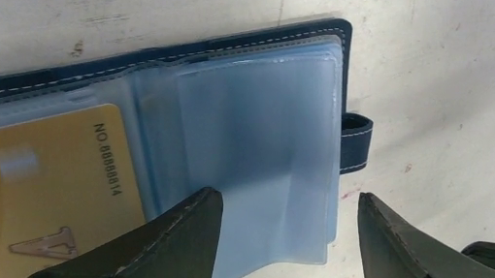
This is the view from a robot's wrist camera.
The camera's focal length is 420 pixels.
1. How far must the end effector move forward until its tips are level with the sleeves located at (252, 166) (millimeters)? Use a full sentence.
The forward offset of the sleeves located at (252, 166) from the gripper's fingertips along the gripper's axis is 11 millimetres.
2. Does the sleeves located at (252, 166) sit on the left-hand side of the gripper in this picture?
yes
